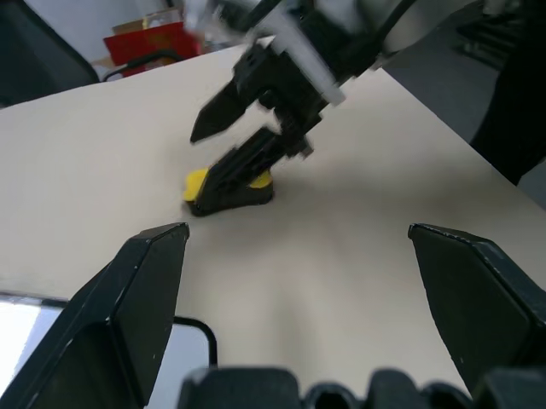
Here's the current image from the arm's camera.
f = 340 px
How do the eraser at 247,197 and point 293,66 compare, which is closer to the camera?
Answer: Point 293,66
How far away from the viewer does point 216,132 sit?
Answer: 25.5 cm
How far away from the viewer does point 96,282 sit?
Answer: 6.5 cm
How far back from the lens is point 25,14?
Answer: 82.0 cm
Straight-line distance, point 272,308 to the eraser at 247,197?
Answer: 9.0 cm
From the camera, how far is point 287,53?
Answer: 19.2 cm
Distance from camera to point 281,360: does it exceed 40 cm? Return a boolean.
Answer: False
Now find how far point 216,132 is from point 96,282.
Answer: 20.3 cm
